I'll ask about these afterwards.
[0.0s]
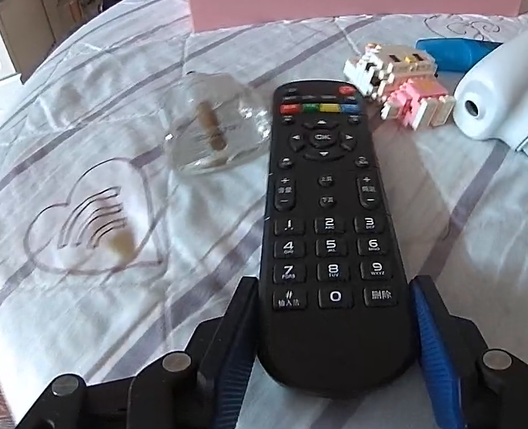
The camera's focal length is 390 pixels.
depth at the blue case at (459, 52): 19.5 centimeters
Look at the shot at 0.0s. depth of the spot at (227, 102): 18.3 centimeters
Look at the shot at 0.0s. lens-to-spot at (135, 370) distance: 11.3 centimeters
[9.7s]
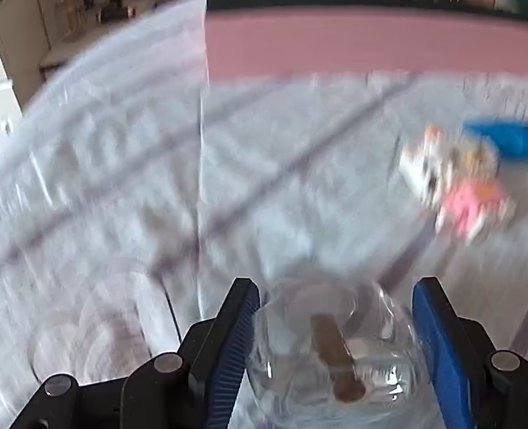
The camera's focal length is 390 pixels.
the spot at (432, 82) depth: 23.9 centimeters
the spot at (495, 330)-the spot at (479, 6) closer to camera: The spot at (495, 330)
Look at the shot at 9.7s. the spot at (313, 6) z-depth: 20.9 centimeters
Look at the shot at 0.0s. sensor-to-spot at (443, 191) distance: 14.5 centimeters
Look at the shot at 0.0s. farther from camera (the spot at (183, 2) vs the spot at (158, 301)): The spot at (183, 2)
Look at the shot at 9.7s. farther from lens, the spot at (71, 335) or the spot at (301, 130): The spot at (301, 130)
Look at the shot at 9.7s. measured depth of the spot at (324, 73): 24.4 centimeters
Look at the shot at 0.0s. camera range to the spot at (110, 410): 7.1 centimeters
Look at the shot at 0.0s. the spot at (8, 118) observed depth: 22.1 centimeters
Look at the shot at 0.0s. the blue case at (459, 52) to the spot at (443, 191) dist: 10.8 centimeters
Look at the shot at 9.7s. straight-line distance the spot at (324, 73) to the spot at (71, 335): 21.2 centimeters
